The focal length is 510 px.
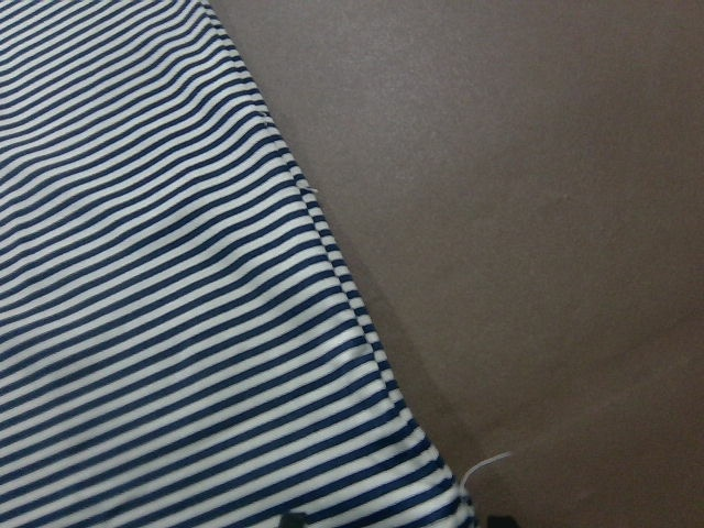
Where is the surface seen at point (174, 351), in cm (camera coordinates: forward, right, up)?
(18.0, -6.4, -3.2)

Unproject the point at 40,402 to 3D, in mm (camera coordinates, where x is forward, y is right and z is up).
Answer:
(187, -115, -51)

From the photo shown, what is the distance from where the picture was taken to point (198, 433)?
6.69 inches

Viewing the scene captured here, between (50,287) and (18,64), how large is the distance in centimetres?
11.5

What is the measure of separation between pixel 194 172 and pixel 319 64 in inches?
2.60

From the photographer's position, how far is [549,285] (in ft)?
0.539

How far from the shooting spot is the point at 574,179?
0.172 metres

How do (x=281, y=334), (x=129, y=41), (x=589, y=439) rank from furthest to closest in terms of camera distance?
1. (x=129, y=41)
2. (x=281, y=334)
3. (x=589, y=439)

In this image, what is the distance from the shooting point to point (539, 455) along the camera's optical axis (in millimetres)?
152

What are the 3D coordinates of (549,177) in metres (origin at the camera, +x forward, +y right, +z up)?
(0.174, 0.067, 0.029)

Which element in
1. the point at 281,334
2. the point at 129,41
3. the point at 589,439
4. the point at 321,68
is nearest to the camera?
the point at 589,439

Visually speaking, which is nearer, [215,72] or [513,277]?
[513,277]

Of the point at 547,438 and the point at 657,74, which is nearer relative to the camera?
the point at 547,438

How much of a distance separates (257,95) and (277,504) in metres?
0.150

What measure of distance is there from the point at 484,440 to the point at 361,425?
0.038 meters

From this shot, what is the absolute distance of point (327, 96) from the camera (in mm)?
200

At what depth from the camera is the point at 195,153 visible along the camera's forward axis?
0.202 m

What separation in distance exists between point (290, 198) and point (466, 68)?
8.2 cm

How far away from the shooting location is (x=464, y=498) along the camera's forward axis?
0.493ft

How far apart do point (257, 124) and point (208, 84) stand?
33mm

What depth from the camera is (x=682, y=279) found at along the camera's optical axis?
157 millimetres

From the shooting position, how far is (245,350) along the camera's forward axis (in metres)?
0.175

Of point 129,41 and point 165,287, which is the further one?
point 129,41
